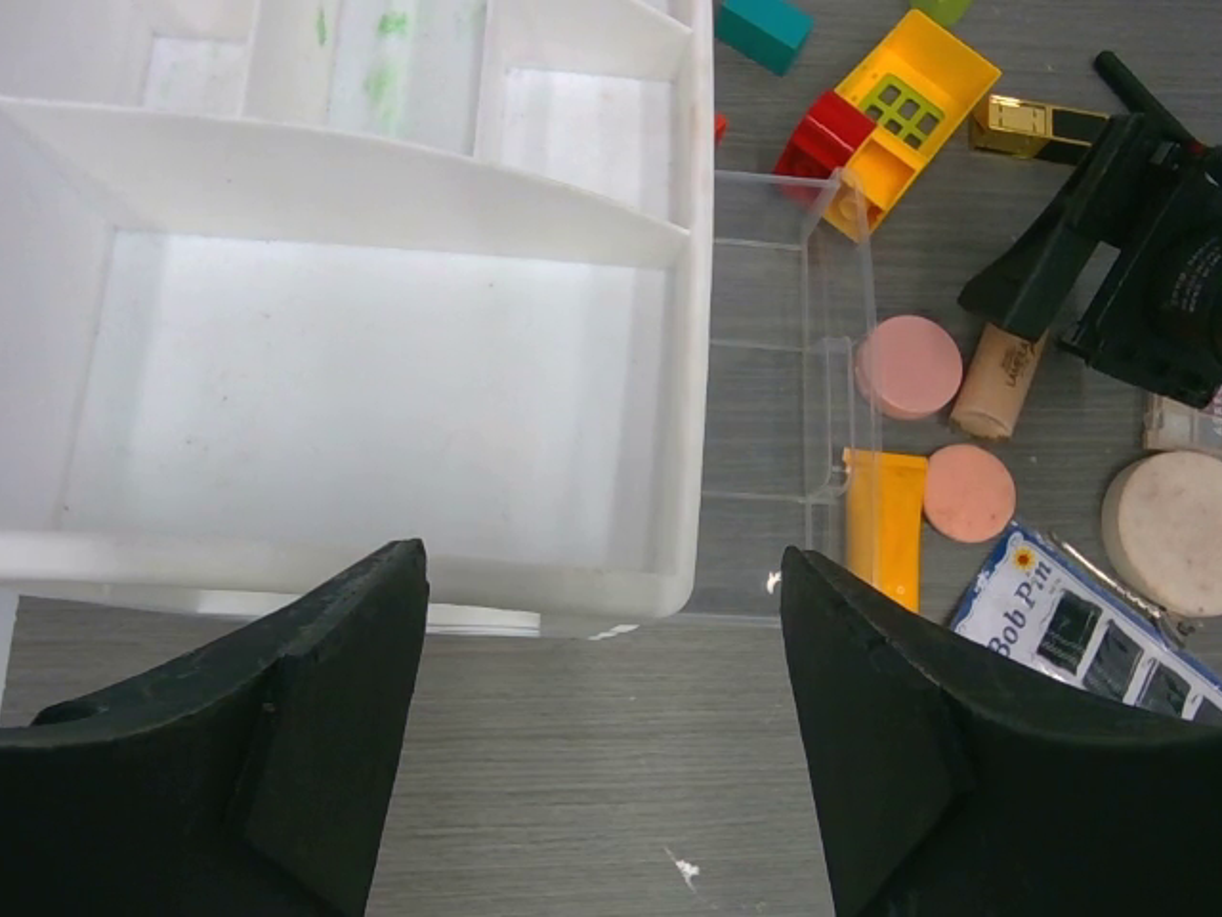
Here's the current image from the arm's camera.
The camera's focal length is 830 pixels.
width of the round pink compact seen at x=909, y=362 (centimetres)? I'd say 5.5cm.
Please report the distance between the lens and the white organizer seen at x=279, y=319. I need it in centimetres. Approximately 21.8cm.
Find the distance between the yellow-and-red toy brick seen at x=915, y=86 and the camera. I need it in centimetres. Close to 49.1cm.
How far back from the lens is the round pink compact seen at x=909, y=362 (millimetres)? Roughly 441mm from the viewpoint.
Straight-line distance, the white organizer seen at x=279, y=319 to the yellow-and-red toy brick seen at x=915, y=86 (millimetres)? About 427mm, straight-line.
